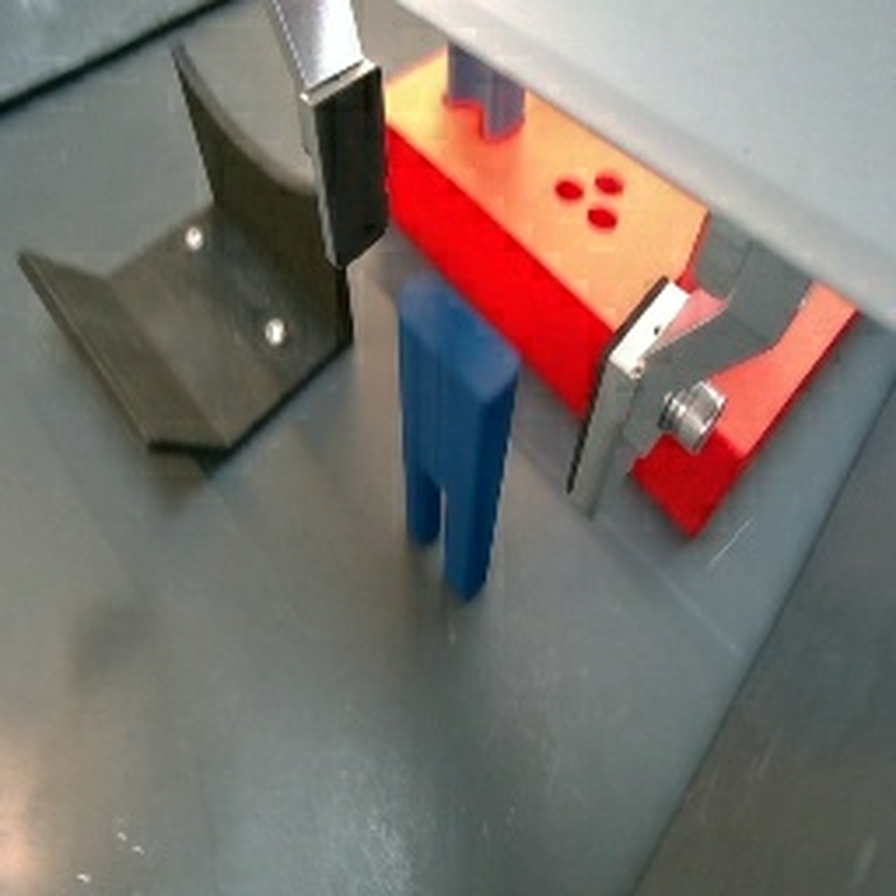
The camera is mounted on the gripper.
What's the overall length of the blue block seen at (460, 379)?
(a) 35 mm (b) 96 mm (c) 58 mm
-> (b)
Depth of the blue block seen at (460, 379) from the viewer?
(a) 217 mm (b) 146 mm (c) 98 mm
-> (b)
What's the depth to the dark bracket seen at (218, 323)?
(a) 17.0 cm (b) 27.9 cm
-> (b)
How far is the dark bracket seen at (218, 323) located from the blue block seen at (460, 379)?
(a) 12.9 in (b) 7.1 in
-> (b)
